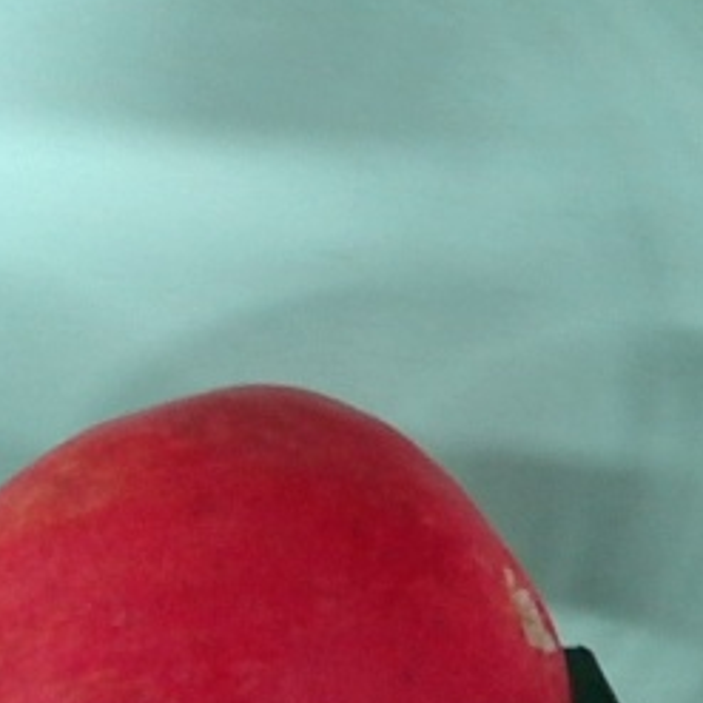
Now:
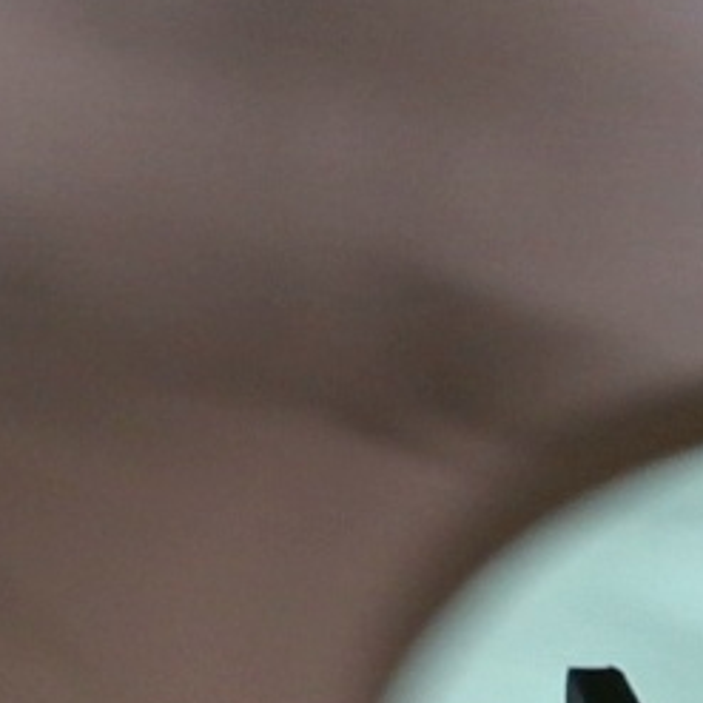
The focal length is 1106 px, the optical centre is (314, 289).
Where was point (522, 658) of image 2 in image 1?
out of view
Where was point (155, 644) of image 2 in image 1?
out of view
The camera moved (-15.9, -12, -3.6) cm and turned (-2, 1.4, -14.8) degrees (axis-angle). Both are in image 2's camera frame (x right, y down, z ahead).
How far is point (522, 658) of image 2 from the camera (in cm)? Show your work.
Same point in image 1: out of view, so can't triangulate
Estimated depth ≈ 24.0 cm
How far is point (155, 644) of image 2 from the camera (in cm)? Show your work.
Same point in image 1: out of view, so can't triangulate
Estimated depth ≈ 27.6 cm
